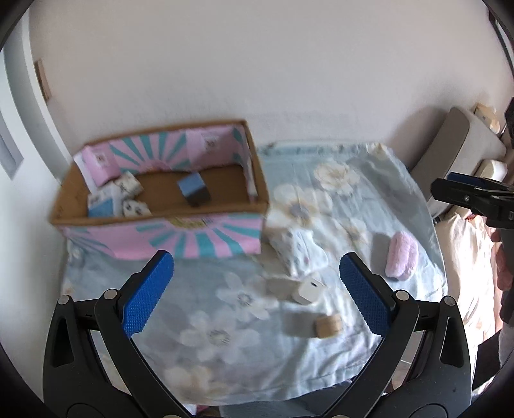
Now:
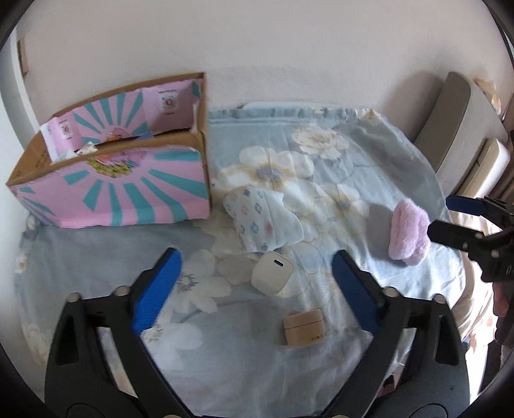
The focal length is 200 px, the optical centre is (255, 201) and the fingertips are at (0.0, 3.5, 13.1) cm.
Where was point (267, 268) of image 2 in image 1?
[306, 288]
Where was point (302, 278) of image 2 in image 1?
[325, 292]
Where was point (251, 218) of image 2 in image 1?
[294, 254]
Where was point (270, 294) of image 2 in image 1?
[305, 304]
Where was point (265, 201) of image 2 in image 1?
[302, 241]
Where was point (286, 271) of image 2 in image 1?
[318, 290]
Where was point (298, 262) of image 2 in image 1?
[322, 280]
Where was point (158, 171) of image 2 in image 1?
[229, 225]
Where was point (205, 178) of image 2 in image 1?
[262, 227]
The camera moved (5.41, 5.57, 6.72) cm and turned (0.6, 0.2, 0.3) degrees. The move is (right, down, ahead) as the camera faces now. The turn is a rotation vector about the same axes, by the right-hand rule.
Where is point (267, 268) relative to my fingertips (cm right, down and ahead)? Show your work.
Same point in image 1: (306, 288)
Lens distortion: too large to triangulate
Depth by eye ≈ 15.7 cm
Right of the camera ≈ 1.0 cm
Down from the camera ≈ 5.5 cm
Offset = (right, down, depth) - fingertips = (1.0, 5.5, 15.7) - (0.0, 3.5, 13.1) = (1.0, 2.0, 2.6) cm
If I closed now, would that point be between the fingertips? no
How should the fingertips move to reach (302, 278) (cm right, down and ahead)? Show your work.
Same point in image 1: (325, 292)
Lens distortion: too large to triangulate
Depth by eye ≈ 18.5 cm
Right of the camera ≈ 4.7 cm
Down from the camera ≈ 7.7 cm
Offset = (right, down, depth) - fingertips = (4.7, 7.7, 18.5) - (0.0, 3.5, 13.1) = (4.7, 4.2, 5.4) cm
If I closed now, would that point be between the fingertips? no
